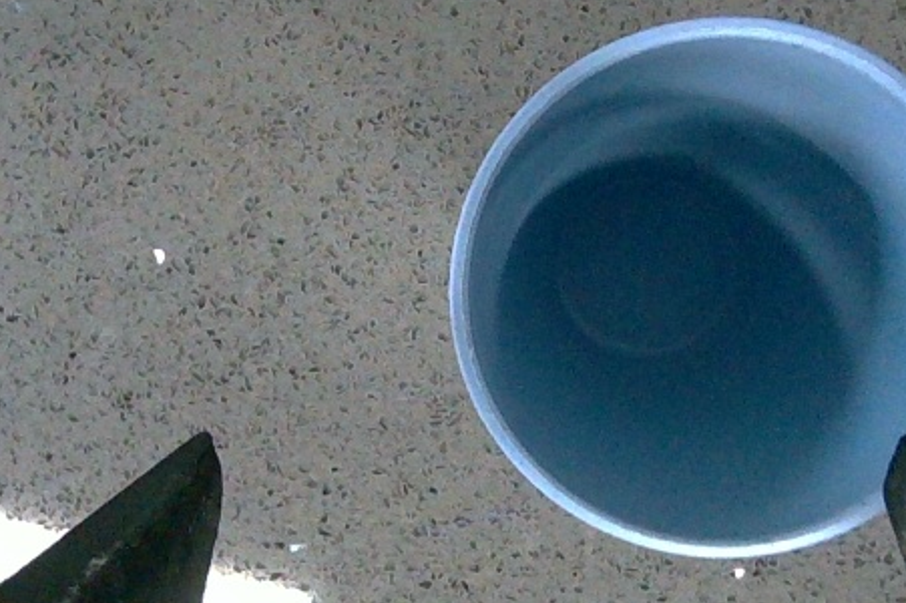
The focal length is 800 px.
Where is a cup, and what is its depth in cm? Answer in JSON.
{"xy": [732, 248], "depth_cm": 21.0}
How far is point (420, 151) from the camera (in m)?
0.219
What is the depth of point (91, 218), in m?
0.229
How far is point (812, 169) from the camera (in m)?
0.149
